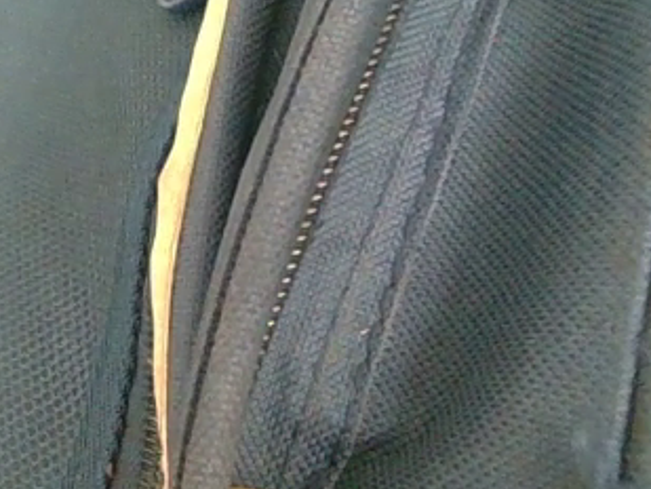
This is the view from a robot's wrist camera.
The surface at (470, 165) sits 109 mm from the camera.
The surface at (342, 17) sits 92 mm from the camera.
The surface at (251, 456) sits 91 mm from the camera.
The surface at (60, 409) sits 120 mm from the camera.
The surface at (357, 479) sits 98 mm from the camera.
